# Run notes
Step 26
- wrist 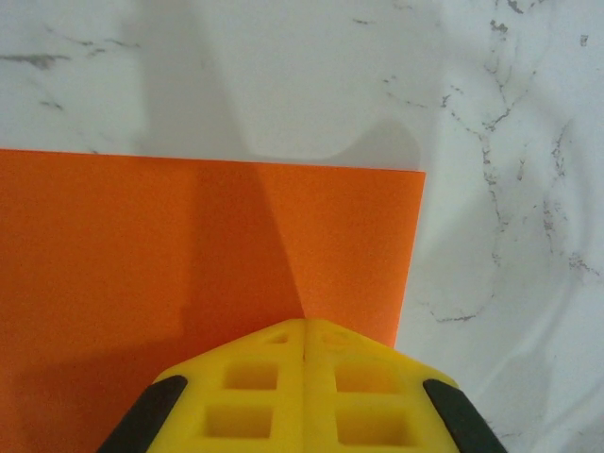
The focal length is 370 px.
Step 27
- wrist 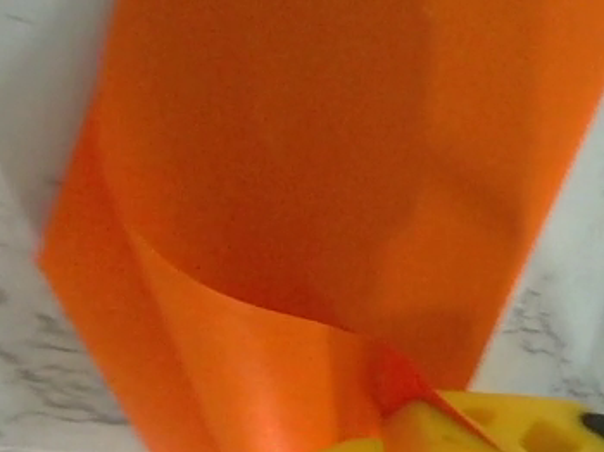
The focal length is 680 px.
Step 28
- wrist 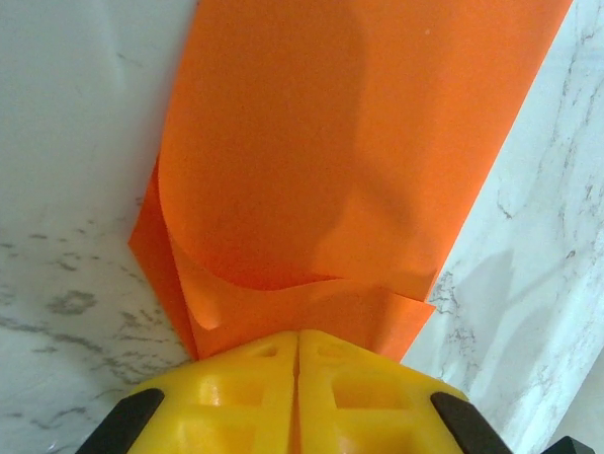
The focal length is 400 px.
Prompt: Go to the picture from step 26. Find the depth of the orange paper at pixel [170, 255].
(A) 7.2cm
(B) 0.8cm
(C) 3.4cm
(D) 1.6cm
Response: (A)

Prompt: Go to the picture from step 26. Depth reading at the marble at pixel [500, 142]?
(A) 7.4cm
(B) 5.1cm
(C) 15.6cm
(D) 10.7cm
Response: (D)

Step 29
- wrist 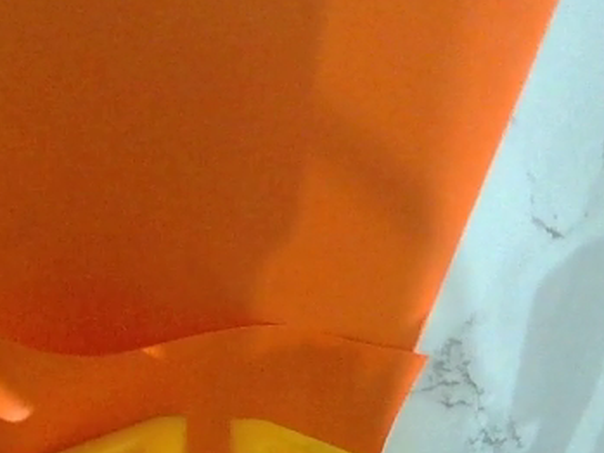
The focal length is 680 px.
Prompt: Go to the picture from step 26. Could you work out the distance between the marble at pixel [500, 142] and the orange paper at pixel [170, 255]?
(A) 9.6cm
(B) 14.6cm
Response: (A)

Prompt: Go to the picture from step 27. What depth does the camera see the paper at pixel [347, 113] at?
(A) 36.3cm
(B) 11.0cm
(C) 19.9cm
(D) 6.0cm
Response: (B)

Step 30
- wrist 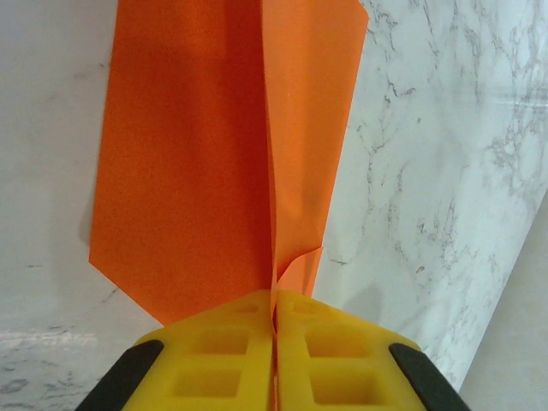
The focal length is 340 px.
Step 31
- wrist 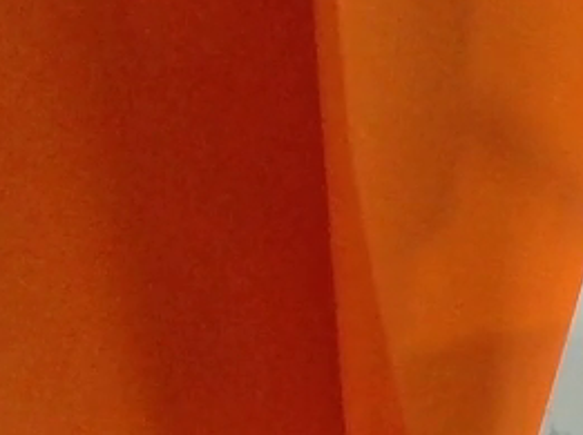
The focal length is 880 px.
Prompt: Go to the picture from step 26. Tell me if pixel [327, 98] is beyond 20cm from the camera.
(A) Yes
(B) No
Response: (B)

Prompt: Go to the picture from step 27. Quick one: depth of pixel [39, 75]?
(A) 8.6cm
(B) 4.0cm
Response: (A)

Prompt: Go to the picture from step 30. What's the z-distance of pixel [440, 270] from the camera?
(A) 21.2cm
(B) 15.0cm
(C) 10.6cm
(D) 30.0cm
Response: (D)

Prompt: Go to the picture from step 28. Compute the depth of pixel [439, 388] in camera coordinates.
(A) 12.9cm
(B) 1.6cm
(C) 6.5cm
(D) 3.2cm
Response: (C)

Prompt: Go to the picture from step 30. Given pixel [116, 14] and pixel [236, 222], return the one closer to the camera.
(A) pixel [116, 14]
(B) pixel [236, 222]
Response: (A)

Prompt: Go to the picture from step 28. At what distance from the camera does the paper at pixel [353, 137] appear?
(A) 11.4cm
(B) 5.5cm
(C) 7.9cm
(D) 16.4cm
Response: (C)

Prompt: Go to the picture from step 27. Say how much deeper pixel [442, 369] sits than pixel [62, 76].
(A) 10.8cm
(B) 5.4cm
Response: (B)

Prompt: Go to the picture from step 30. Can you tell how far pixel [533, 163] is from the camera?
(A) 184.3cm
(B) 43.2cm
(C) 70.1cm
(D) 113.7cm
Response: (B)

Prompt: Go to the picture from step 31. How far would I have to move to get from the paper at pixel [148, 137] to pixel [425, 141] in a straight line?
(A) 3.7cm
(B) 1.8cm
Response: (A)

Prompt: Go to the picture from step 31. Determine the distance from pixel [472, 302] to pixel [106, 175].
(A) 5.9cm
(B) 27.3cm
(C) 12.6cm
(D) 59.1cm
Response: (A)

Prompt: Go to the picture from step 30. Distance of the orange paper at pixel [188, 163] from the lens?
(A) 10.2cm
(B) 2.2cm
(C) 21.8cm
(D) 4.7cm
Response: (A)

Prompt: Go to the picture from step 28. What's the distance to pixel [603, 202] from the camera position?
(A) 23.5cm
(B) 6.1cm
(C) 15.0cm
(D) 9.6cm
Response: (A)

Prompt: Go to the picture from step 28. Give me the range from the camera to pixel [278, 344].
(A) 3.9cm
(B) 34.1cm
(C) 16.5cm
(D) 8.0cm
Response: (D)

